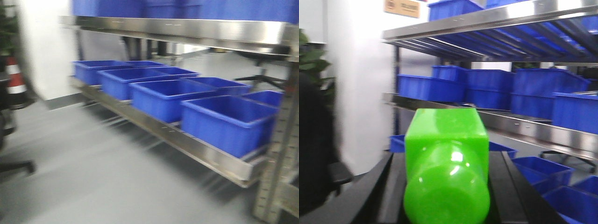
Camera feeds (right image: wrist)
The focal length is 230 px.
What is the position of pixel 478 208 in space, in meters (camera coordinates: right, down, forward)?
(0.012, 0.036, 0.077)

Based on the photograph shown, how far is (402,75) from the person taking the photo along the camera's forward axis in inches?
76.41

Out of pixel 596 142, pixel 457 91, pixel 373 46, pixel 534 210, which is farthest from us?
pixel 373 46

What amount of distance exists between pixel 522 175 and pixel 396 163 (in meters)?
0.06

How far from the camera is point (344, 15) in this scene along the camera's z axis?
218.8 cm

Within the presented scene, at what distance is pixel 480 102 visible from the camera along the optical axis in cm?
206.5

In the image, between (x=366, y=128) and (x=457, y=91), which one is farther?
(x=366, y=128)

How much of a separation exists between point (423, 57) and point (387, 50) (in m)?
0.42

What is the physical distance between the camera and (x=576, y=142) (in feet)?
3.04

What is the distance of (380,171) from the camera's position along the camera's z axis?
0.10 metres

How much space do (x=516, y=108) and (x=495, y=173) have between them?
1.10 meters

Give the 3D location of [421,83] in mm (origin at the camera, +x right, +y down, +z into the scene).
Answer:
(-166, -140, 1824)

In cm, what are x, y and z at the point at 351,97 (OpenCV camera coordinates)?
(-92.6, -4.1, 234.9)

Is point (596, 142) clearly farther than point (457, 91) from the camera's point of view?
No

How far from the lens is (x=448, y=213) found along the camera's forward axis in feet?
0.25

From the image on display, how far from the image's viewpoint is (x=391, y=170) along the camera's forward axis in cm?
10.4

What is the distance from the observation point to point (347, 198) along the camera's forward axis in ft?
0.25

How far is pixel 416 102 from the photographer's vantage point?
1.87m

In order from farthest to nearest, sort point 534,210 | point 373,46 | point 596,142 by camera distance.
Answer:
point 373,46
point 596,142
point 534,210

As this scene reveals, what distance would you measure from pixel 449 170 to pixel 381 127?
2.44m

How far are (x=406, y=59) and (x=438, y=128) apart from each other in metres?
2.45

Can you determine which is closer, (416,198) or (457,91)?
(416,198)
